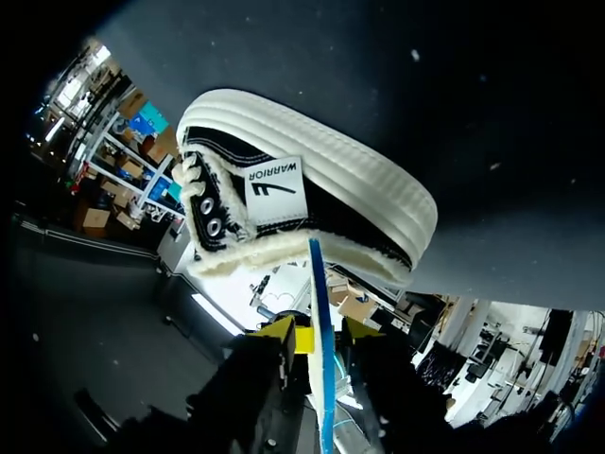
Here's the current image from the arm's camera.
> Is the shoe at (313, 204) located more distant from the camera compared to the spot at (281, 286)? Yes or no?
no
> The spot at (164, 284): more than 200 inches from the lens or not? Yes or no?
no
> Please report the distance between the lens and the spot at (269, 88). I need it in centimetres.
9.1 centimetres
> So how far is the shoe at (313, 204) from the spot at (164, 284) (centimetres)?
484.4 centimetres
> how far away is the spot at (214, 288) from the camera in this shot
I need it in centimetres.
361.3 centimetres
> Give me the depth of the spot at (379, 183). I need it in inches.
3.7 inches
